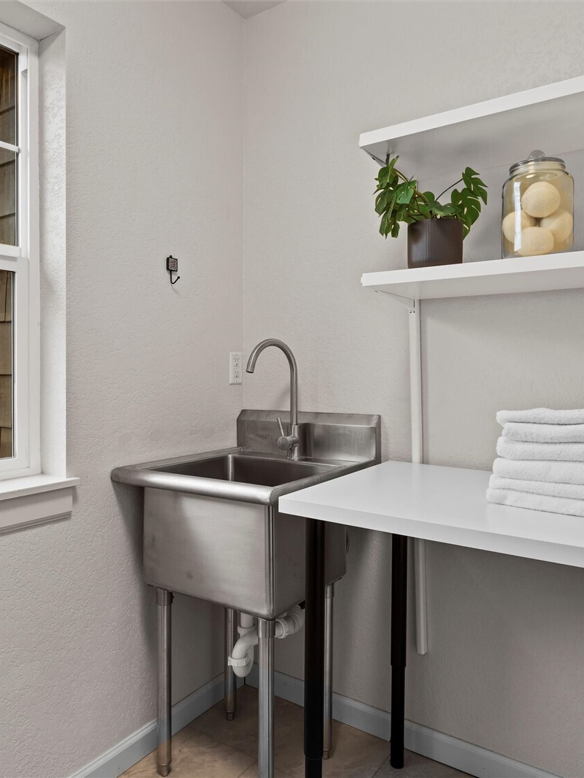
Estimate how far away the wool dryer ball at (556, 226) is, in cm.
130.1
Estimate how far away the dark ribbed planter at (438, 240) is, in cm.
143.9
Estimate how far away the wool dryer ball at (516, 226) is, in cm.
133.1
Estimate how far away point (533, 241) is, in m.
1.291
